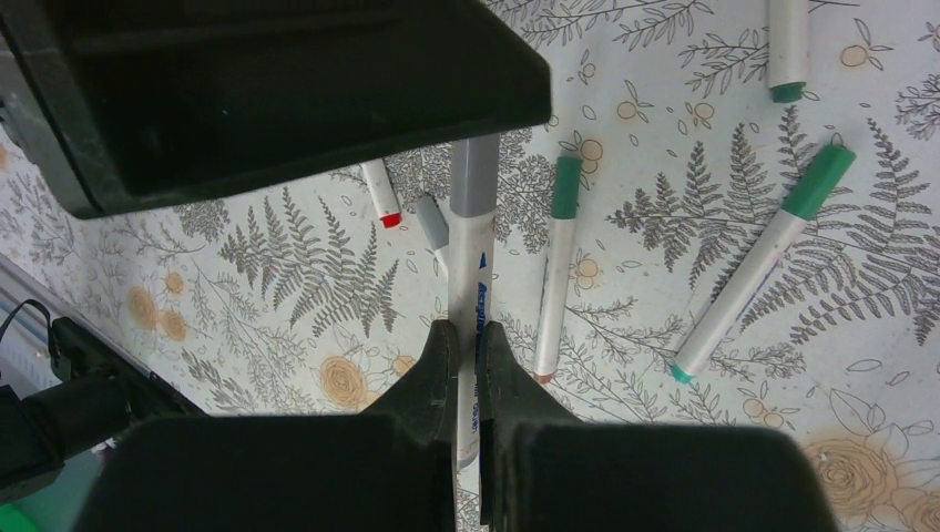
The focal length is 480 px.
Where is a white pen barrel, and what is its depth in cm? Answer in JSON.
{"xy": [785, 227], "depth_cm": 20.3}
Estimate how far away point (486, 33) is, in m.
0.091
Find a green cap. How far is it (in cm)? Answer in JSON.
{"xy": [834, 160], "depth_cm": 19.4}
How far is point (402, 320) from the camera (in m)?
0.306
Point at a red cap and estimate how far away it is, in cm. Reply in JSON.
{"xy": [389, 221], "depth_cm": 28.4}
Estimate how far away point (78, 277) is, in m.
0.444
